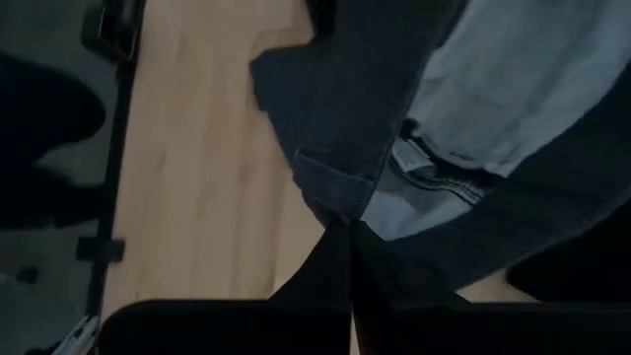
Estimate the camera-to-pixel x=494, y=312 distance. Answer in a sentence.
The distance from the camera to pixel x=494, y=312 is 1.4 inches.

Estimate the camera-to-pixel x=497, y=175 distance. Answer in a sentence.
The distance from the camera to pixel x=497, y=175 is 9.9 inches.

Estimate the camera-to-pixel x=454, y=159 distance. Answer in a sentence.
The distance from the camera to pixel x=454, y=159 is 10.2 inches.

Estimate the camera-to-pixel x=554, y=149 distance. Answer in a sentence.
The distance from the camera to pixel x=554, y=149 is 9.6 inches.

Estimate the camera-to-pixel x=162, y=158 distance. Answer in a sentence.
The distance from the camera to pixel x=162, y=158 is 14.2 inches.

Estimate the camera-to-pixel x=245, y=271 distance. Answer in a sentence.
The distance from the camera to pixel x=245, y=271 is 12.5 inches.

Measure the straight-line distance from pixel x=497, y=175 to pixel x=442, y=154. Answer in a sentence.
The vector from pixel x=497, y=175 to pixel x=442, y=154 has a length of 1.8 inches.

